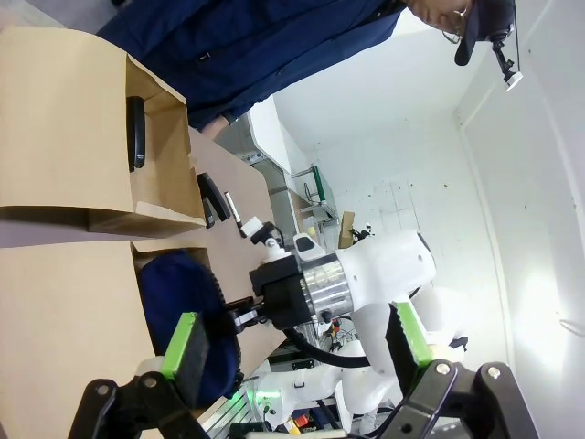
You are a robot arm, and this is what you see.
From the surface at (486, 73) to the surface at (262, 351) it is 326.5 cm.
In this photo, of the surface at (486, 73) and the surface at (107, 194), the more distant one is the surface at (486, 73).
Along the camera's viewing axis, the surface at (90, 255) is 28.5 cm out.
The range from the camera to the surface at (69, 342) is 23.5 cm.
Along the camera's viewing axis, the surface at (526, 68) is 202.6 cm out.
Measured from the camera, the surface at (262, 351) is 81.2 cm away.
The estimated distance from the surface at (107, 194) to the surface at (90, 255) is 7.4 cm.
